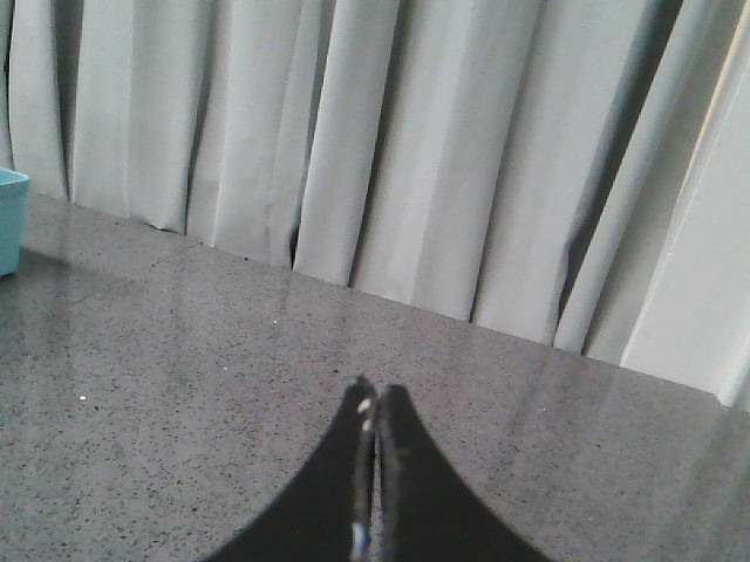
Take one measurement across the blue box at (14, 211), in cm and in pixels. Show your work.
True size ~ 10.3 cm
Edge pixels: (14, 171), (14, 271)
Size in pixels = 271 - 171 = 100 px
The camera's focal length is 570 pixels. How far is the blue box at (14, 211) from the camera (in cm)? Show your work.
Depth = focal length * true size / size in pixels = 570 * 10.3 / 100 = 58.7 cm
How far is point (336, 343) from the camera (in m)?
0.611
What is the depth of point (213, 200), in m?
0.783
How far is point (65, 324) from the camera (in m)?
0.533
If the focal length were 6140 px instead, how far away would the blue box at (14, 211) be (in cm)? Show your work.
Depth = focal length * true size / size in pixels = 6140 * 10.3 / 100 = 632.4 cm
